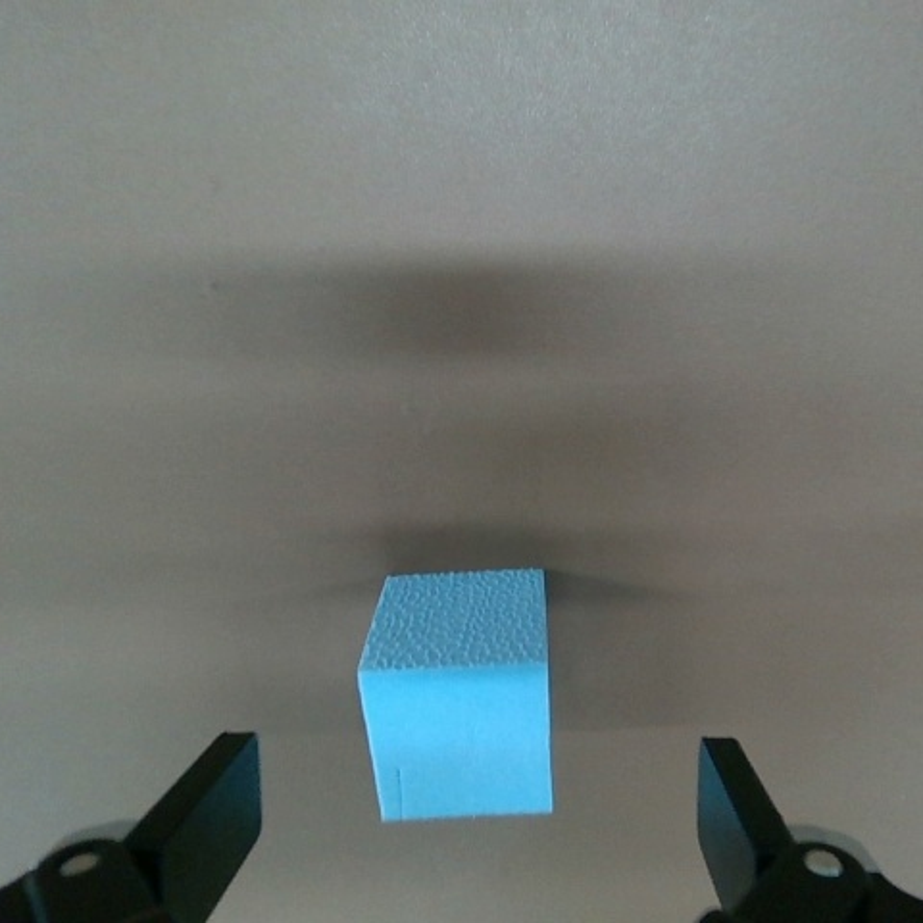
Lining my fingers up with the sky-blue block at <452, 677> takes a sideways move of 13 millimeters to the left.
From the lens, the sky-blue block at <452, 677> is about 229 millimeters away.
